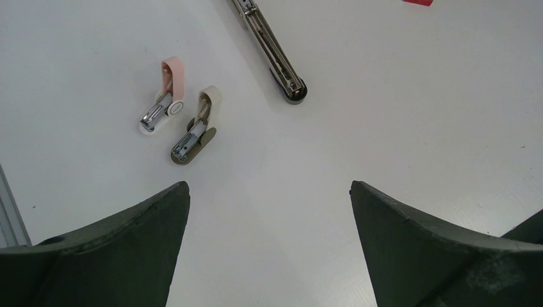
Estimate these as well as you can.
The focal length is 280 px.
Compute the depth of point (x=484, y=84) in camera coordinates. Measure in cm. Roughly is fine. Depth: 36 cm.
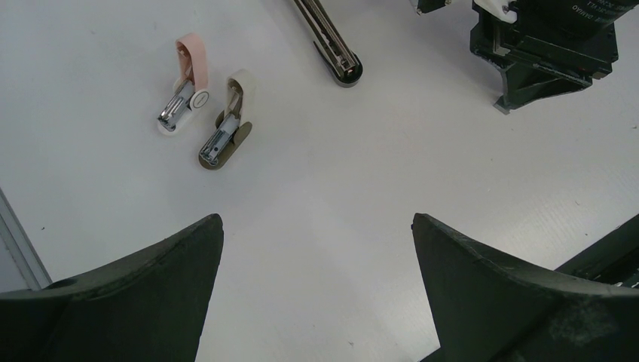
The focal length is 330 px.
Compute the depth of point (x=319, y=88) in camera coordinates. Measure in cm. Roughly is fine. Depth: 34 cm.
